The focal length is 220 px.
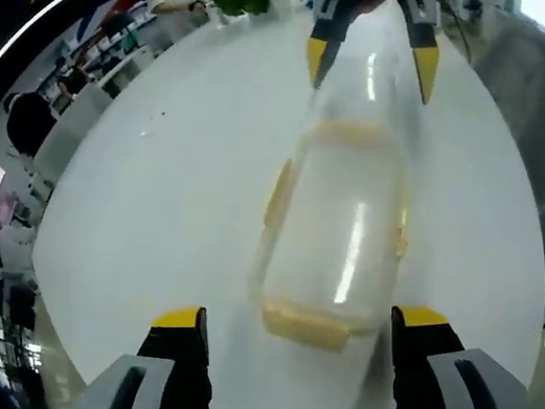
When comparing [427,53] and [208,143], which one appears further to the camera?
[208,143]

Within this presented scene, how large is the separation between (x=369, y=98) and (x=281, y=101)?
0.384 ft

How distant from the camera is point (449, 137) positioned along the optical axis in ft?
0.592

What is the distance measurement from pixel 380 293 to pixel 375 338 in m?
0.034

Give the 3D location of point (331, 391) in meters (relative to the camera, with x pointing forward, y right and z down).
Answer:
(0.113, 0.037, 0.135)

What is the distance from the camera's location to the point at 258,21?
0.615 m

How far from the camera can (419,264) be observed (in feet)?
0.454

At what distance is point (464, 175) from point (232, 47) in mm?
598

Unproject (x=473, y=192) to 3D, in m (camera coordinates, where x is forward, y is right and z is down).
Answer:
(0.145, 0.187, -0.011)

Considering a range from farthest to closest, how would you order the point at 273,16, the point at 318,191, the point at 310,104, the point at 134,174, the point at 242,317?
the point at 273,16
the point at 134,174
the point at 310,104
the point at 318,191
the point at 242,317

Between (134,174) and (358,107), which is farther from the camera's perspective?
(134,174)

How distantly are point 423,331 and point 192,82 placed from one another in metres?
0.544

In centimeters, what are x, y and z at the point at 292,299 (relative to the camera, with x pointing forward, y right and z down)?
(15.7, 1.4, 7.2)

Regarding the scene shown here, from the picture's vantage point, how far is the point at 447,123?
189 millimetres

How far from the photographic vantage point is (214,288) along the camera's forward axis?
17.9 cm

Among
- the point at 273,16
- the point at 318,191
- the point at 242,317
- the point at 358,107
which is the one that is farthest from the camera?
the point at 273,16

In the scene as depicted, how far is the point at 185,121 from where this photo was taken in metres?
0.331

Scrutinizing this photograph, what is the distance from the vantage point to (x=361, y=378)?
11.2cm

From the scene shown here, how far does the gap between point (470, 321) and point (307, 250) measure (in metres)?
0.151

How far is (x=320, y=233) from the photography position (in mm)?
176

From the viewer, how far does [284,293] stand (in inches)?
6.34

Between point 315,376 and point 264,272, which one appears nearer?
point 315,376

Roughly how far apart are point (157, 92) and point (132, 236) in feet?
1.415
